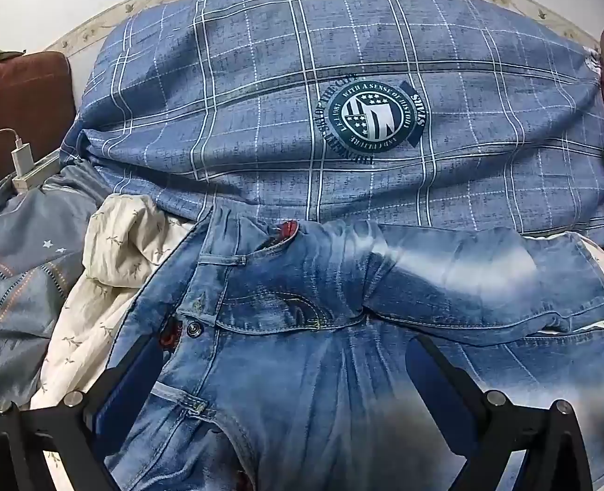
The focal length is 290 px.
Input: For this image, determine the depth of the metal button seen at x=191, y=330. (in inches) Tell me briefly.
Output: 9.5in.
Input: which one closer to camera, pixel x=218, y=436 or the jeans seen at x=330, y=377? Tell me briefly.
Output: Should be pixel x=218, y=436.
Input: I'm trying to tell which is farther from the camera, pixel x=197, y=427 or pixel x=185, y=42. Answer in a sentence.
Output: That's pixel x=185, y=42.
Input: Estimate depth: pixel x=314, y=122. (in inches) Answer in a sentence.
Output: It's roughly 14.0in from the lens.
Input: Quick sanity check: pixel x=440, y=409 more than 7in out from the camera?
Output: Nope
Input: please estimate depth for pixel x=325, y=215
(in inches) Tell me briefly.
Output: Close to 15.0in.
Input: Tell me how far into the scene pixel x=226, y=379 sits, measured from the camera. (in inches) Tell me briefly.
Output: Somewhere near 7.7in.
